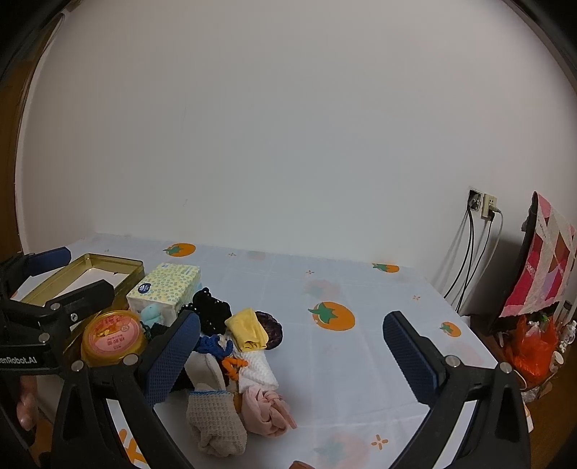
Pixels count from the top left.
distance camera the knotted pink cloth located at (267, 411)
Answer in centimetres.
I'd estimate 17.6 centimetres.
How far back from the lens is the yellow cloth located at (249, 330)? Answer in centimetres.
The camera is 26.1 centimetres from the yellow cloth located at (249, 330).
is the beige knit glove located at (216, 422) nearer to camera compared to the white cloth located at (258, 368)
yes
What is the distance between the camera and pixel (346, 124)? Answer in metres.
Approximately 0.497 metres.
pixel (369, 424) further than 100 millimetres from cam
yes
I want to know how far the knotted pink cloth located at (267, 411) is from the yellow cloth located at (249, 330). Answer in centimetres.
Close to 10.7 centimetres.
